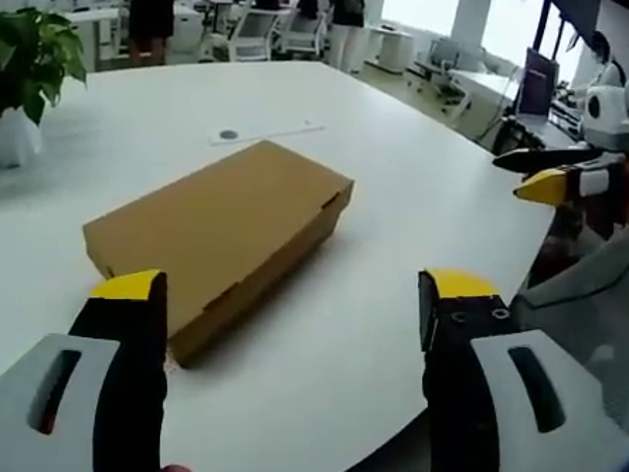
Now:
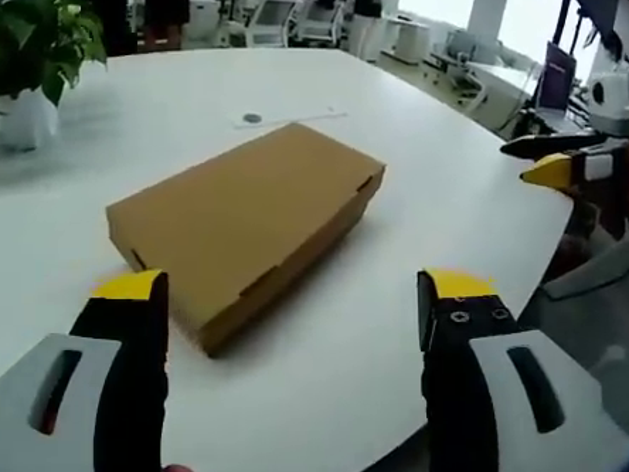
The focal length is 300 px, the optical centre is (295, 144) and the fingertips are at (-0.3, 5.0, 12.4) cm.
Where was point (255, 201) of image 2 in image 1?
[222, 219]
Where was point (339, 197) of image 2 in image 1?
[304, 214]
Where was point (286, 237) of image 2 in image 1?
[250, 254]
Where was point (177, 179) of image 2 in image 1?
[152, 197]
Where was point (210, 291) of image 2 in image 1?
[177, 305]
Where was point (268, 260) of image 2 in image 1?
[232, 276]
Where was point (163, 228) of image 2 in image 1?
[138, 245]
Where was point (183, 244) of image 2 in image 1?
[157, 259]
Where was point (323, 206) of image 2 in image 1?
[288, 223]
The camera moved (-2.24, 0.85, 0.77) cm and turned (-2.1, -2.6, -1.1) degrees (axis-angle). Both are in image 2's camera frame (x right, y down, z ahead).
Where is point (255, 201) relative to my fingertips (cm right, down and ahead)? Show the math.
In image 1: (222, 219)
Lens distortion: too large to triangulate
Depth by eye ≈ 29.0 cm
Right of the camera ≈ -3.9 cm
Down from the camera ≈ 5.7 cm
From the fingertips = (right, down, depth) - fingertips = (-3.9, 5.7, 29.0) - (-0.3, 5.0, 12.4) = (-3.6, 0.7, 16.6) cm
Between the fingers? no
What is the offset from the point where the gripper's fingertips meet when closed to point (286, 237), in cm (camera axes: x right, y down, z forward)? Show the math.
In image 1: (250, 254)
Lens distortion: too large to triangulate
Depth by eye ≈ 25.7 cm
Right of the camera ≈ -0.8 cm
Down from the camera ≈ 8.3 cm
From the fingertips = (right, down, depth) - fingertips = (-0.8, 8.3, 25.7) - (-0.3, 5.0, 12.4) = (-0.5, 3.3, 13.3) cm
Between the fingers? no
